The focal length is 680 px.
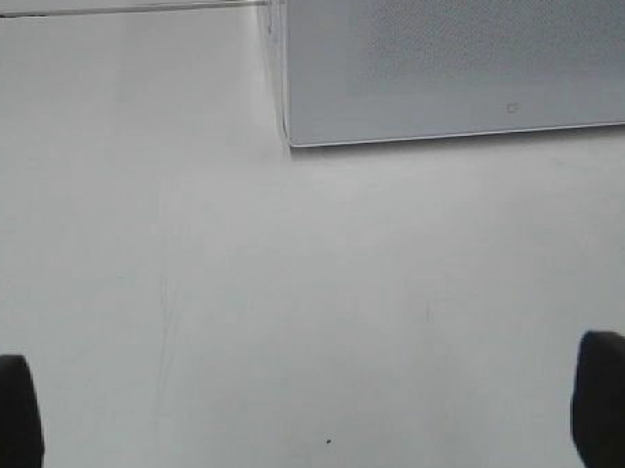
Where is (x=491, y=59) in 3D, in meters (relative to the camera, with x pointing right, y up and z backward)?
(0.128, 0.125, -0.486)

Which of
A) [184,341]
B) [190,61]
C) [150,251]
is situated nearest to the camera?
[184,341]

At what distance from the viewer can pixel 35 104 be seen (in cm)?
59.8

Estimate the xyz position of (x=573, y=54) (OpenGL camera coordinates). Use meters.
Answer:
(0.188, 0.130, -0.491)

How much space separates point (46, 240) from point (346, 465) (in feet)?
0.88

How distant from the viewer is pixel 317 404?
402 millimetres

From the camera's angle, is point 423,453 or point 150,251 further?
point 150,251

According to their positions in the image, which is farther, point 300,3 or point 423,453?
point 300,3

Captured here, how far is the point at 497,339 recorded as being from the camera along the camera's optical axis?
42.9cm

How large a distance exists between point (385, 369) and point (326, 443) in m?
0.06

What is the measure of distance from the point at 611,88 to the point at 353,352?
0.29 meters

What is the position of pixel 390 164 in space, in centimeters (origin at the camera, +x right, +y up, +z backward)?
(6.3, 5.6, -54.0)

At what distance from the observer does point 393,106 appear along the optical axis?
1.668 ft

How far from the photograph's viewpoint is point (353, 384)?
1.345ft

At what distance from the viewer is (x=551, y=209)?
19.86 inches

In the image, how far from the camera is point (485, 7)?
0.45 metres

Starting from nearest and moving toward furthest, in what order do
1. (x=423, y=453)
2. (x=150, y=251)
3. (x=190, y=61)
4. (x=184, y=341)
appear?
(x=423, y=453) → (x=184, y=341) → (x=150, y=251) → (x=190, y=61)

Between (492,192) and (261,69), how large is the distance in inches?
9.78

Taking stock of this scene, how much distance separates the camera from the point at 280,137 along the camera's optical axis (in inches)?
22.25

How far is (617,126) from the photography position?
56.5 cm

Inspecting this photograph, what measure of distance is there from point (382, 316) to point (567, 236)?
15.2 centimetres

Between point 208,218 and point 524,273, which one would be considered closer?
point 524,273

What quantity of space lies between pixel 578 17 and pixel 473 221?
0.16 m
